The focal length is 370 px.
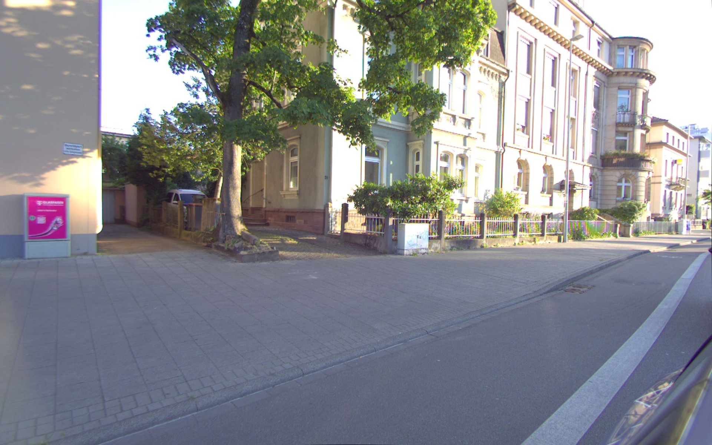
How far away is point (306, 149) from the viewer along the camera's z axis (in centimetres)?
1548

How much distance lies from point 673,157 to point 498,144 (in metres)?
39.8

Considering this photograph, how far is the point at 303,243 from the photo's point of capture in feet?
39.6

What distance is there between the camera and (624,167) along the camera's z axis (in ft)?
103

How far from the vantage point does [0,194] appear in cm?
766

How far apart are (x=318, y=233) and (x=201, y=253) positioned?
5515mm

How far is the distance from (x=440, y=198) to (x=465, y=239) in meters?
2.18

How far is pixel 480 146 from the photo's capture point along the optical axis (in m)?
20.6

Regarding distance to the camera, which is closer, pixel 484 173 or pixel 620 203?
pixel 484 173

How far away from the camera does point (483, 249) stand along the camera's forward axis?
13.6 m

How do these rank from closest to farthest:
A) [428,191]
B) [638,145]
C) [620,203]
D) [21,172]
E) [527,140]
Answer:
[21,172] < [428,191] < [527,140] < [620,203] < [638,145]

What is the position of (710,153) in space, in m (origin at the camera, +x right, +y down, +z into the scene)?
(54.91, -9.53, 56.29)

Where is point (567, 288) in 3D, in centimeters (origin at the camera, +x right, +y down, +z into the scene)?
(482, 150, 822)

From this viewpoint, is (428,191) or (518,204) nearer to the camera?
(428,191)

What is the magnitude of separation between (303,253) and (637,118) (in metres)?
34.9

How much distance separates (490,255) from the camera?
1205 centimetres

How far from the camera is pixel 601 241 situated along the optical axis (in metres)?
18.8

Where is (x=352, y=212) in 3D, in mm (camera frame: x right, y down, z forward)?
(71, -236, 15145)

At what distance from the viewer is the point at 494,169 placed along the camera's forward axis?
2142 cm

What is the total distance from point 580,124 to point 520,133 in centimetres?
916

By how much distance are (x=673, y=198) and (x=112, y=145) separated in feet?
207

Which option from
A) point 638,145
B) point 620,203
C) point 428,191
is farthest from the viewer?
point 638,145

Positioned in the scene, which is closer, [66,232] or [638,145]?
[66,232]
